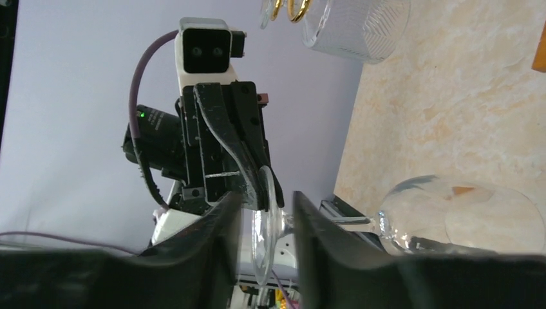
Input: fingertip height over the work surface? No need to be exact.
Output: I'd estimate 332 mm.
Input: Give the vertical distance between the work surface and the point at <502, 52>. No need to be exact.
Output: Its height is 0 mm.
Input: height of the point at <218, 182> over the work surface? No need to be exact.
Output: It's 356 mm up.
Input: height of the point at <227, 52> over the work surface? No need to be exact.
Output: Its height is 370 mm.
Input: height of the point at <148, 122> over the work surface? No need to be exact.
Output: Its height is 437 mm.
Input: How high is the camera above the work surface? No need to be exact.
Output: It's 361 mm up.
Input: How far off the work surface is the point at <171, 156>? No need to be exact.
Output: Its height is 409 mm.
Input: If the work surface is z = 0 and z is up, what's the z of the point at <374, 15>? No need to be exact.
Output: Its height is 259 mm.
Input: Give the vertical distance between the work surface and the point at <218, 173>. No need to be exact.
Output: It's 357 mm up.
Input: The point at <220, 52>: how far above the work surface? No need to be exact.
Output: It's 375 mm up.
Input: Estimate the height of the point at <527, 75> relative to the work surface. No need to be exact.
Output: It's 0 mm up.
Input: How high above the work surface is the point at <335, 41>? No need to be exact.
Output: It's 282 mm up.
